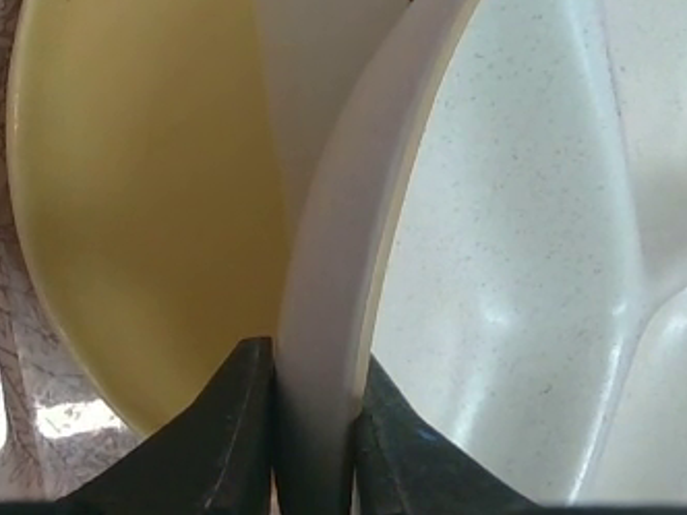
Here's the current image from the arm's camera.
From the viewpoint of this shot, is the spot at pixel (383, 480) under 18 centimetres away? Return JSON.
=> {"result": true}
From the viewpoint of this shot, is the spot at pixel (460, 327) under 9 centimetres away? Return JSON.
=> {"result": false}
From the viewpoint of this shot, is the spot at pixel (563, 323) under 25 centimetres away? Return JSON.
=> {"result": true}
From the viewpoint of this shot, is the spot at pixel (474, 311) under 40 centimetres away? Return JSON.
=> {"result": true}
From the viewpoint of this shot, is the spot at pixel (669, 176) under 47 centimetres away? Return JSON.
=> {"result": true}
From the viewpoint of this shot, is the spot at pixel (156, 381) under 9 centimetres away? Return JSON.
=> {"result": false}
